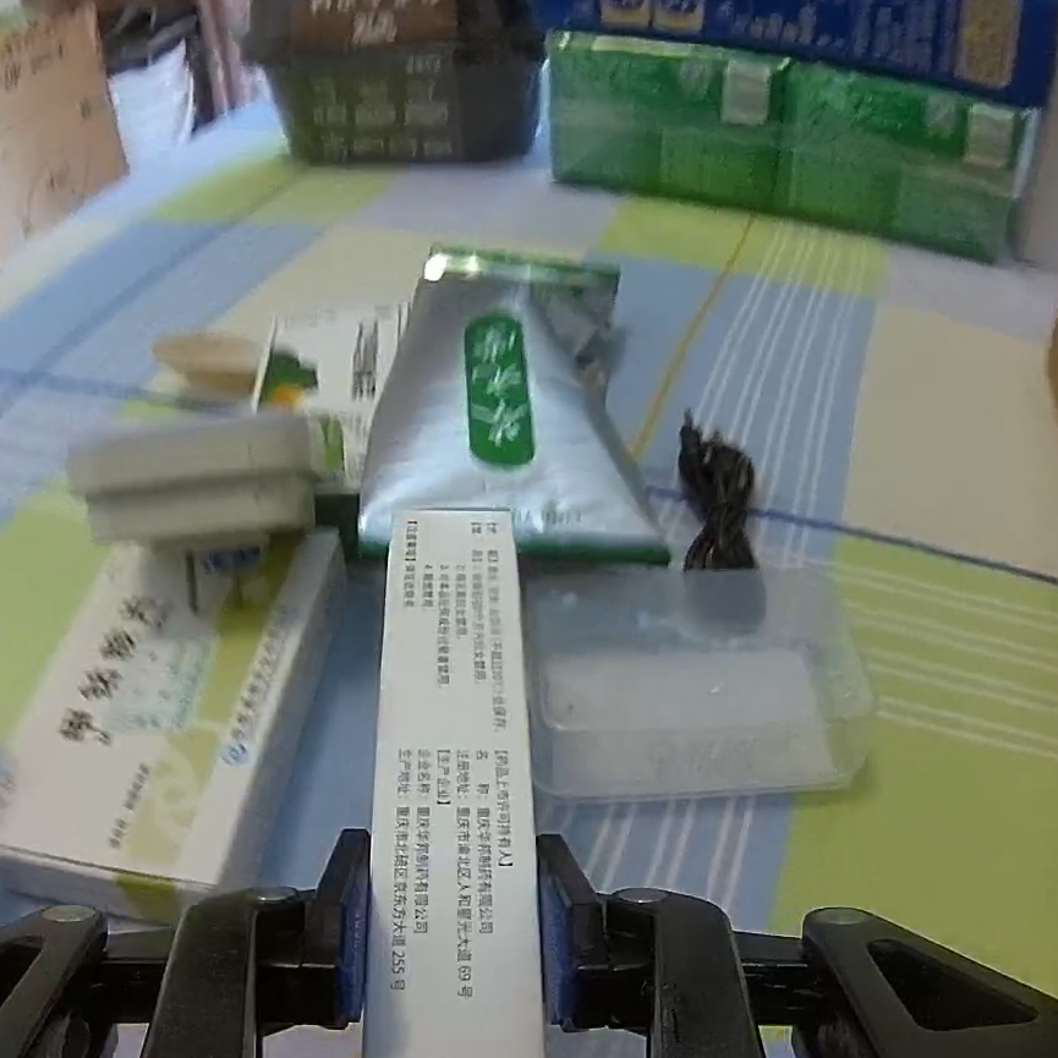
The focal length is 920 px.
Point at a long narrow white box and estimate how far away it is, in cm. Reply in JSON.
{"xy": [455, 1023], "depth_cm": 10.8}
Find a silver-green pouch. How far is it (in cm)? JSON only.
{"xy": [489, 416], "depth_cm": 25.4}
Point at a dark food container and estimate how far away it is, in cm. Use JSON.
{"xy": [394, 34], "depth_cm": 44.3}
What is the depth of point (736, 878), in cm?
20.6
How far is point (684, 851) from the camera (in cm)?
21.3
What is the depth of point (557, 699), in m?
0.247
